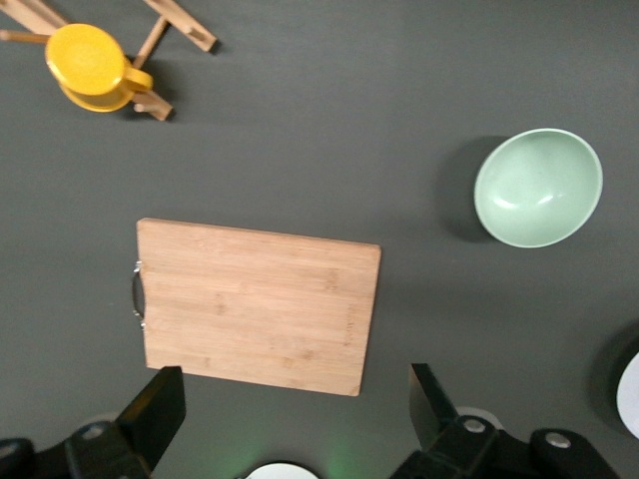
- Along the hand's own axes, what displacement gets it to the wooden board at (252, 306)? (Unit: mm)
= left 90, down 61, forward 379
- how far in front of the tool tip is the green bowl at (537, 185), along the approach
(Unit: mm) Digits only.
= 311
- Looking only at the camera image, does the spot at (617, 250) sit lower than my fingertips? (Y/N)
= N.
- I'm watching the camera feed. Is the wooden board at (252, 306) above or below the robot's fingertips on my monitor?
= Above.
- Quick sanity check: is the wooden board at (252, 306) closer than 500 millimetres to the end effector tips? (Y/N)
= Y.
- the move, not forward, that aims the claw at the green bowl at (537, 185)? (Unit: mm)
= right 270, up 106
